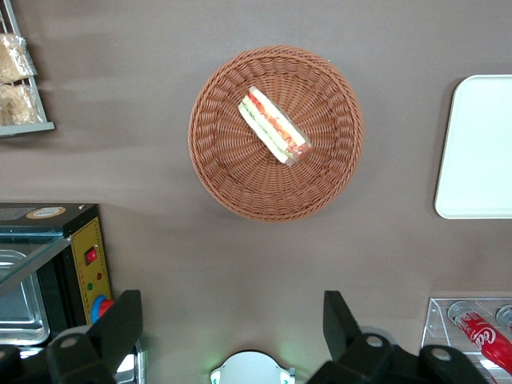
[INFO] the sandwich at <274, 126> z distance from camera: 46.7 cm
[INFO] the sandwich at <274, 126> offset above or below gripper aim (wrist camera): up: 10.4 cm
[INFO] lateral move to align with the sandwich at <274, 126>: right: 3.9 cm
